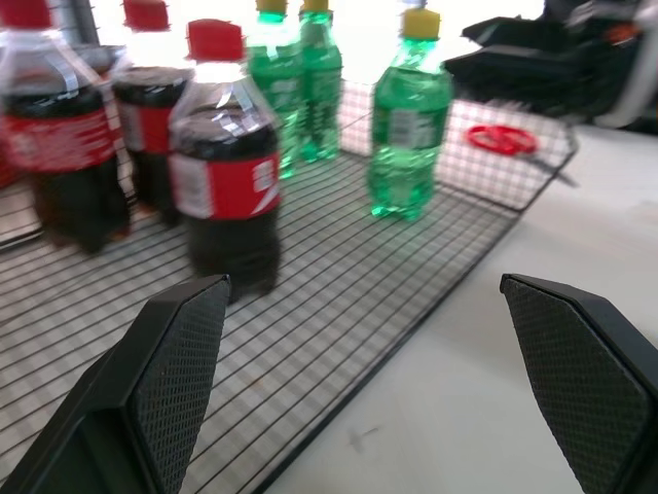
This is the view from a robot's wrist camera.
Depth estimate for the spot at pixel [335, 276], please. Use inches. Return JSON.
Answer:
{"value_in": 11.5}
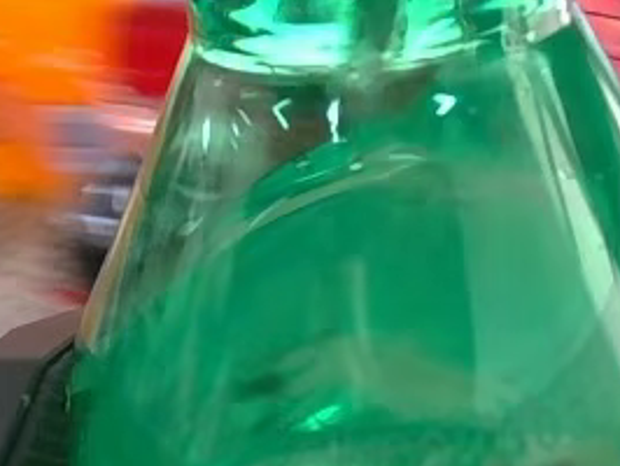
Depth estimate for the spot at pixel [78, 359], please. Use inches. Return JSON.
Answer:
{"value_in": 3.0}
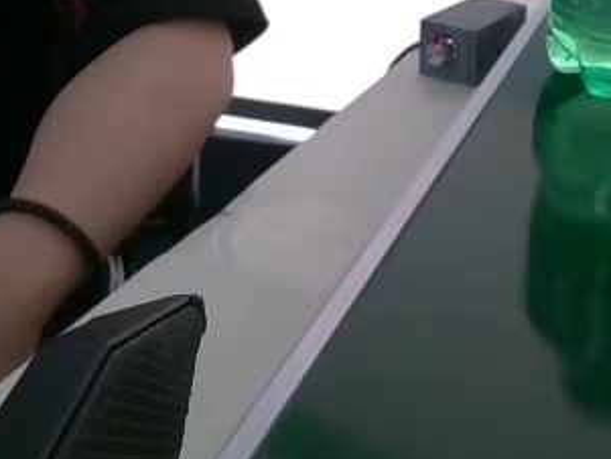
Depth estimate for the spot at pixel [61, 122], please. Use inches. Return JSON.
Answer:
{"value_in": 17.4}
